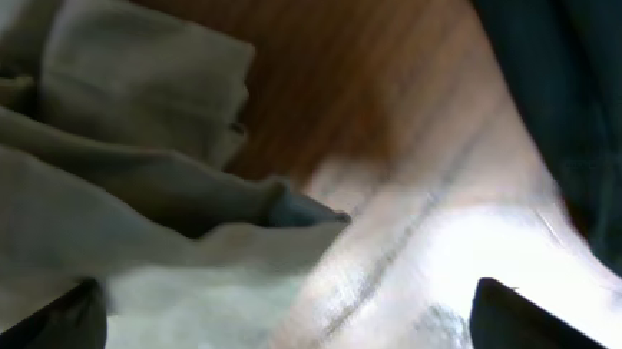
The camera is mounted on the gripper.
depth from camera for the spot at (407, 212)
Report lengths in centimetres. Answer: Depth: 13.0 cm.
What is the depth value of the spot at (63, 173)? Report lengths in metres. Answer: 0.087 m from the camera.
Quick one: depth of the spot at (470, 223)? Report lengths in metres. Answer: The spot at (470, 223) sits about 0.130 m away.
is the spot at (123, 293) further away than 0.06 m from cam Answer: yes
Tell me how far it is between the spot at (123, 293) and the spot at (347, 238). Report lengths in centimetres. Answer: My estimate is 6.3 cm.
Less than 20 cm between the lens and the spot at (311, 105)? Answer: yes
